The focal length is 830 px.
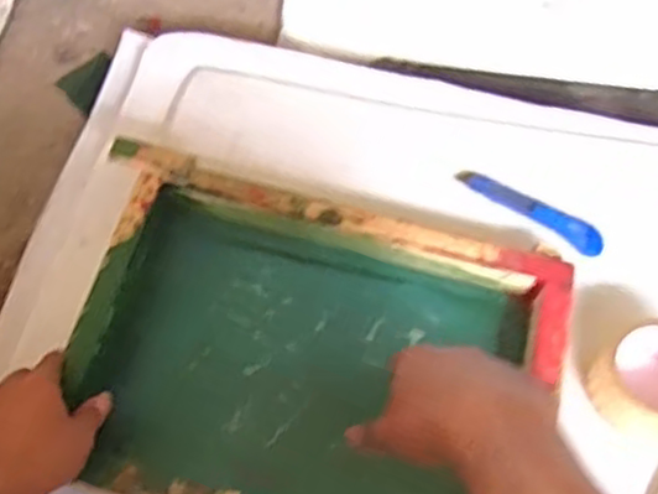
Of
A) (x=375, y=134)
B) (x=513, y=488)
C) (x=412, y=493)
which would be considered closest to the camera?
(x=513, y=488)

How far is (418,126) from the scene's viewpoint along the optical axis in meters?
0.85

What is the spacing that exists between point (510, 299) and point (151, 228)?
0.33m

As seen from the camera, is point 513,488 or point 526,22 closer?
point 513,488

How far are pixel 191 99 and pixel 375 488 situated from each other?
0.42 metres

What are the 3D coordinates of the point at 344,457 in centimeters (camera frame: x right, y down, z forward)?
(1.2, 17.3, 67.7)

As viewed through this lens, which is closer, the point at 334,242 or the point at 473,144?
the point at 334,242

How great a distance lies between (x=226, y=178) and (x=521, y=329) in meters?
0.29

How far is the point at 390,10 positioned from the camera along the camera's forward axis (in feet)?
3.23

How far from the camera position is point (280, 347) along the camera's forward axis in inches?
28.04

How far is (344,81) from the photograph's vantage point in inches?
34.56

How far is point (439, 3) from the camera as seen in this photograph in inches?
39.00

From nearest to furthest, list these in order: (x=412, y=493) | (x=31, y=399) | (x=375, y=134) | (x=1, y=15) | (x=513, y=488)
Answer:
(x=513, y=488), (x=31, y=399), (x=412, y=493), (x=375, y=134), (x=1, y=15)

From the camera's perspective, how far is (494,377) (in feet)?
1.50

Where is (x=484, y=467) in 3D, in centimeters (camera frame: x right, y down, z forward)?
(7.1, 10.3, 39.5)

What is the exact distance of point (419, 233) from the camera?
0.75 m

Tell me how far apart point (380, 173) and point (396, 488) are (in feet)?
0.97

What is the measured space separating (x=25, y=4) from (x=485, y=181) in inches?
22.09

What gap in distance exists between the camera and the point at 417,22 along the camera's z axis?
0.98m

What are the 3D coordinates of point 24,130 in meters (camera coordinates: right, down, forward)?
(-0.331, -0.127, 0.872)

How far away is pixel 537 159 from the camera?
0.85m

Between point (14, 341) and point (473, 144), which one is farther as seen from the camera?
point (473, 144)

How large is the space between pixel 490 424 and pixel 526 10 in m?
0.70
